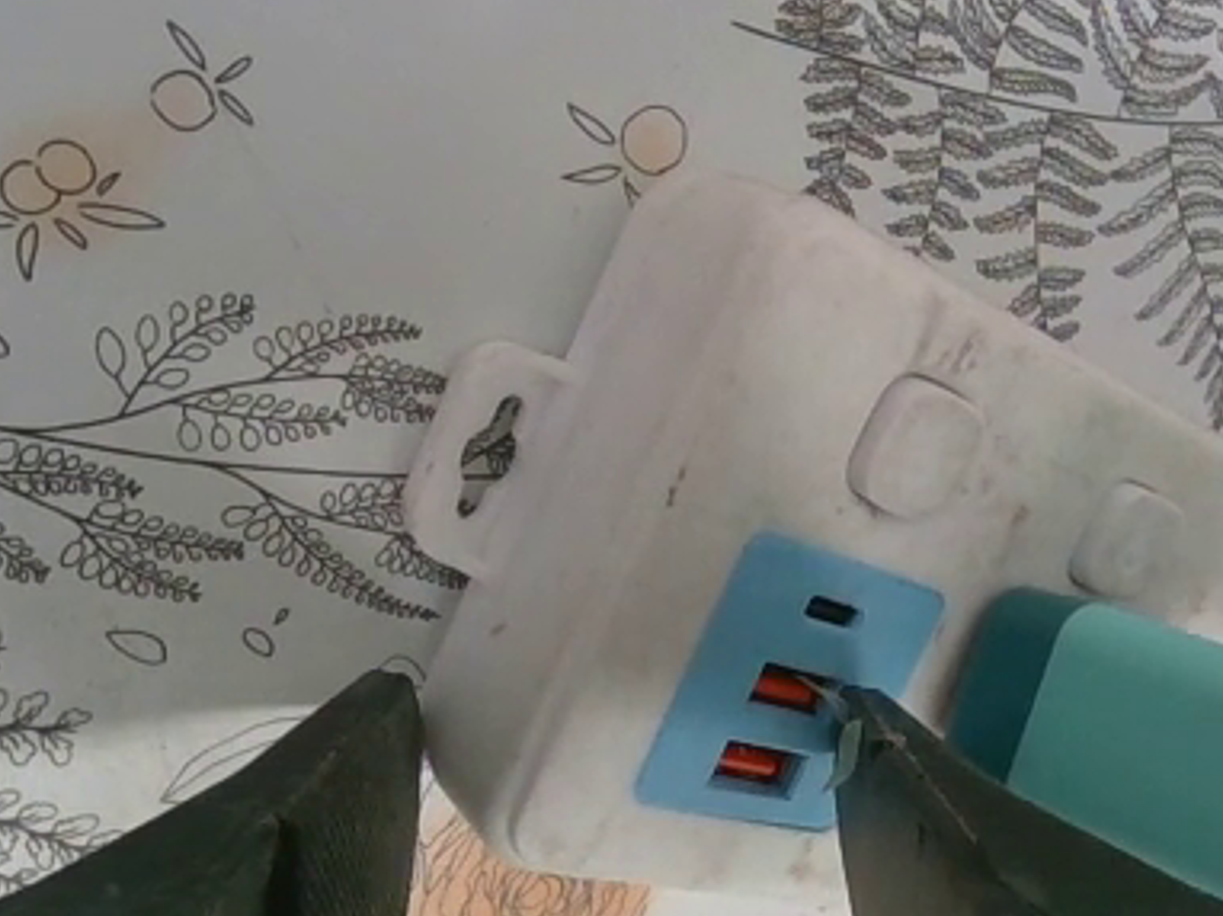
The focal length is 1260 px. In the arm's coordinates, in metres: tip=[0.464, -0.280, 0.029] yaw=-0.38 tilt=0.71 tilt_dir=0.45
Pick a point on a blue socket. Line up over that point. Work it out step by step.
Blue socket: pixel (766, 690)
Spot straight below the gripper: (622, 704)
Error right in the image ≈ 0.012 m
Error up in the image ≈ 0.004 m
Image right, in the arm's axes = (cos(yaw), sin(yaw)) = (cos(-0.38), sin(-0.38)) = (0.929, -0.371)
Image up, in the arm's axes = (-sin(yaw), cos(yaw)) = (0.371, 0.929)
Move = error right * image right + error up * image up = 0.012 * (0.929, -0.371) + 0.004 * (0.371, 0.929) = (0.013, -0.001) m
Target = tip + move = (0.464, -0.280) + (0.013, -0.001) = (0.477, -0.281) m
Length of the move = sqrt(0.013^2 + (-0.001)^2) = 0.013 m
Already lined up (within 0.02 m)? 0.013 < 0.02, so yes
